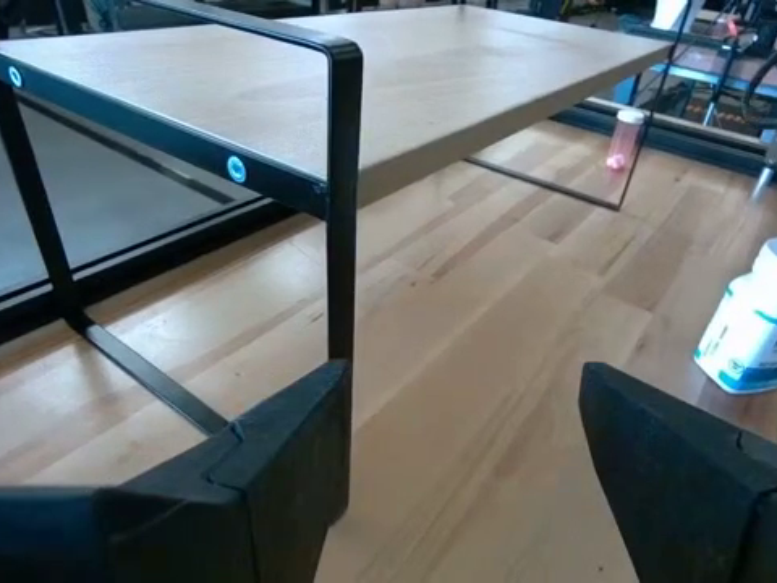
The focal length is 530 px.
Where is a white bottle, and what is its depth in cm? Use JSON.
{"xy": [776, 310], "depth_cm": 26.7}
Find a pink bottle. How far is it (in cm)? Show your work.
Location: (628, 119)
Endpoints: (615, 168), (633, 109)
Apparent span = √((633 − 615)² + (168 − 109)²) = 62 px
True span ≈ 6.7 cm
Depth = focal length × true span / apparent span = 530 × 6.7 / 62 = 57.3 cm
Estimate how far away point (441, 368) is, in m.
0.294
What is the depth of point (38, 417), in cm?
24.2
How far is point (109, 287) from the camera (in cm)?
32.3
